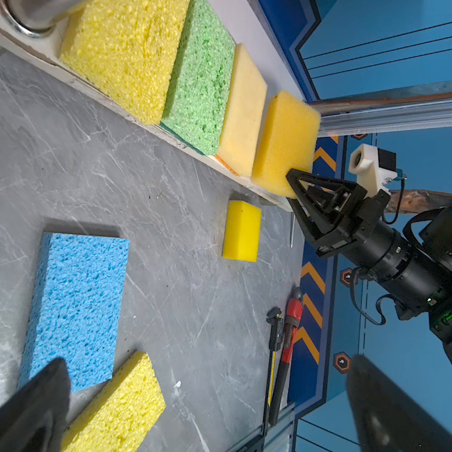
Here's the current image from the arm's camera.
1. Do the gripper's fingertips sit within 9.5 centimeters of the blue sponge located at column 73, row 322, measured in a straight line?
nope
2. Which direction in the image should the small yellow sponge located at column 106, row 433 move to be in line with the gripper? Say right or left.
right
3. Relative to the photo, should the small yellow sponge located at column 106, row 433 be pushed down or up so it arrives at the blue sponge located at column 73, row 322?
up
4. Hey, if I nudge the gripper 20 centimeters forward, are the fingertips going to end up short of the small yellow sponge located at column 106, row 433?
nope
